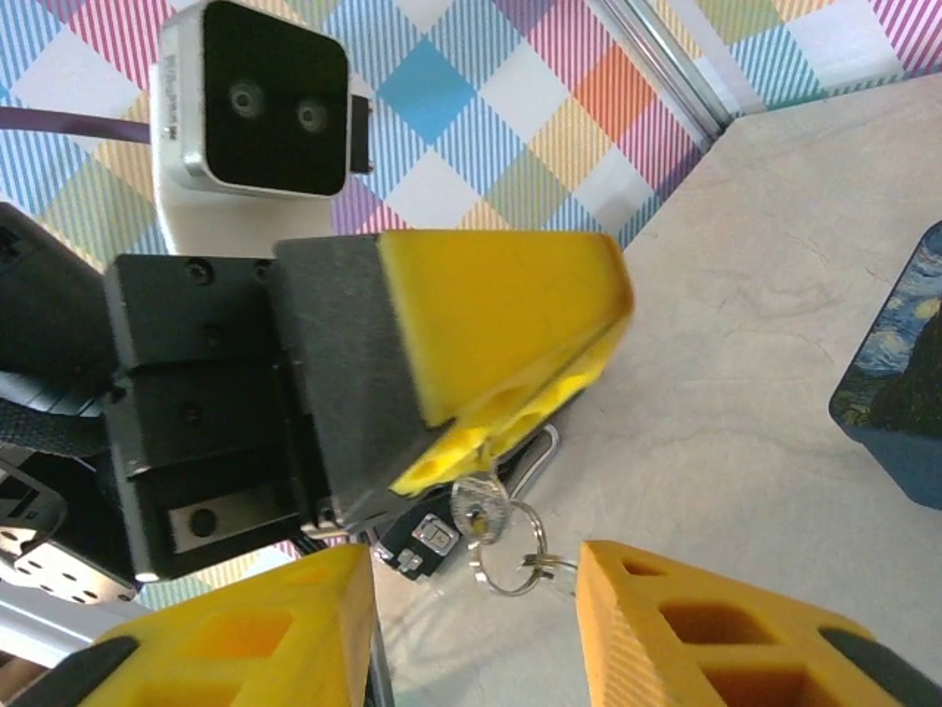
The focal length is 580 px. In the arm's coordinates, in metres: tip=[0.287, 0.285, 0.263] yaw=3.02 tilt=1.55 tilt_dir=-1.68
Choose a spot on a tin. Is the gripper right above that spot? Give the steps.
Tin: pixel (901, 380)
Going straight down, the gripper lands: below the picture
Error right in the picture ~ 0.100 m
Error up in the picture ~ 0.151 m
Picture right, in the arm's axes = (cos(yaw), sin(yaw)) = (cos(3.02), sin(3.02)) = (-0.993, 0.121)
Picture up, in the arm's axes = (-sin(yaw), cos(yaw)) = (-0.121, -0.993)
Move = error right * picture right + error up * picture up = 0.100 * (-0.993, 0.121) + 0.151 * (-0.121, -0.993) = (-0.118, -0.138) m
Target = tip + move = (0.287, 0.285) + (-0.118, -0.138) = (0.169, 0.147) m
Length of the move = sqrt((-0.118)**2 + (-0.138)**2) = 0.182 m
Lined up (within 0.02 m)? 0.182 >= 0.02, so no
